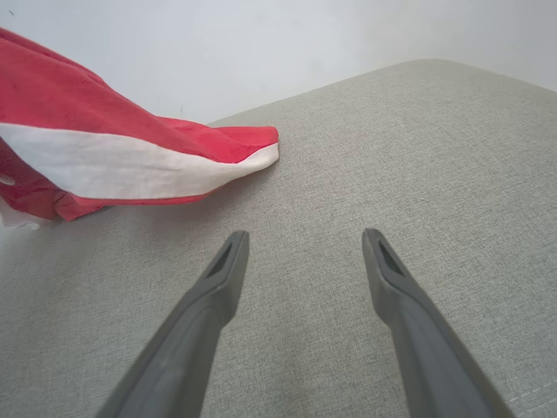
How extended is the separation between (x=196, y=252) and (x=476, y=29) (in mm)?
745

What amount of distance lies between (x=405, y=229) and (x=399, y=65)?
15.45 inches

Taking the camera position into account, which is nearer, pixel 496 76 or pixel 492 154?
pixel 492 154

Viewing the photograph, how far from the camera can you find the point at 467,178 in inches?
7.83

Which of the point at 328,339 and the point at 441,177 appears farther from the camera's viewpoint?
the point at 441,177

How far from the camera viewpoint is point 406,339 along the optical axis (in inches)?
2.55

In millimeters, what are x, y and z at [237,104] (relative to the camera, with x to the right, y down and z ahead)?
(-87, -226, 647)

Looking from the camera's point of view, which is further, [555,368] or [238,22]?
[238,22]

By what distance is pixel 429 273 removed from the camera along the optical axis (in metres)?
0.159

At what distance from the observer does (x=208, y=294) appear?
81 millimetres

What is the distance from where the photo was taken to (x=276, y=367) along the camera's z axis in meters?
0.151

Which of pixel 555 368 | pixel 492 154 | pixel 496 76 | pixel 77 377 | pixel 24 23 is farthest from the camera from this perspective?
pixel 24 23

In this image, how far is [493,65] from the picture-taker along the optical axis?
24.38 inches

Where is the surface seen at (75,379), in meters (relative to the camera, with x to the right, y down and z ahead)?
(-0.129, 0.109, 0.182)

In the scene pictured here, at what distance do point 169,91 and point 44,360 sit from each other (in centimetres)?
55.3

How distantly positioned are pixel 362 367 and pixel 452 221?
0.113 meters

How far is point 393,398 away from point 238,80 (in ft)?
2.067

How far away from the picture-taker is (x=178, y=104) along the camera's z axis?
641 millimetres

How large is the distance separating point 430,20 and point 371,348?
694 mm

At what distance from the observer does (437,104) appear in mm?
293

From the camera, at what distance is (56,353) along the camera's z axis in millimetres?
200

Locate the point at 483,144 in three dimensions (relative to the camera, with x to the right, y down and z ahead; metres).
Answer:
(0.171, -0.055, 0.220)

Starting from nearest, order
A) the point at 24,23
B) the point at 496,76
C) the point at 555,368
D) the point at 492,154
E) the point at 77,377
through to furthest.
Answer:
the point at 555,368
the point at 77,377
the point at 492,154
the point at 496,76
the point at 24,23
